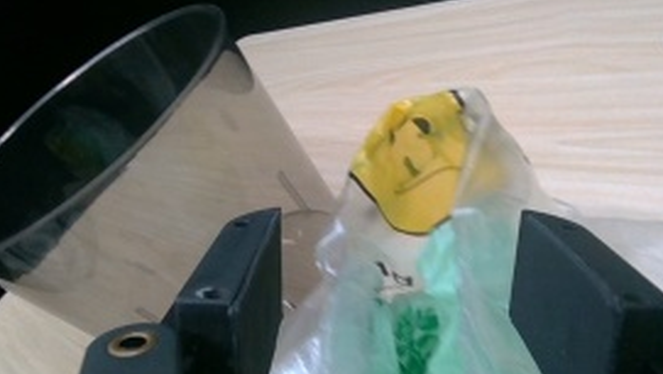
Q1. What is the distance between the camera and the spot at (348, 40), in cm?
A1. Approx. 54.7 centimetres.

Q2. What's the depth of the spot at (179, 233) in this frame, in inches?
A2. Approx. 8.2 inches.

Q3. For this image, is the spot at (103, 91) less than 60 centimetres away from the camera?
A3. Yes.

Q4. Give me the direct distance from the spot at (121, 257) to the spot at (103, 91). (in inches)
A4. Approx. 5.8 inches.

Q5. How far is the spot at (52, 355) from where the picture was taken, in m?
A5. Approx. 0.428 metres.

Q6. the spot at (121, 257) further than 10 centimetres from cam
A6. Yes.

